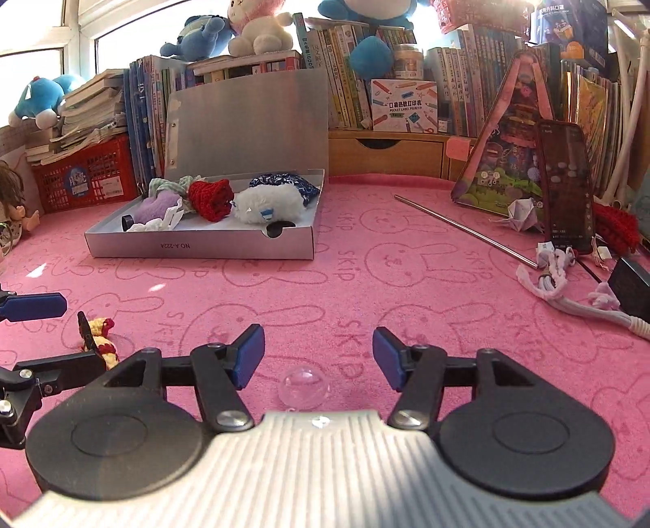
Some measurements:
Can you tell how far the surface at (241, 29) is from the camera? About 496 mm from the camera.
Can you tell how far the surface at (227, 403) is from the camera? About 62 mm from the camera.
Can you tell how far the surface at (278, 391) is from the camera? About 164 mm from the camera.
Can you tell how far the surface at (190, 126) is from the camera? About 487 mm from the camera.
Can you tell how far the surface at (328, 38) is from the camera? About 461 mm from the camera.
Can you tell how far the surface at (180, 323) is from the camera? About 213 mm from the camera.
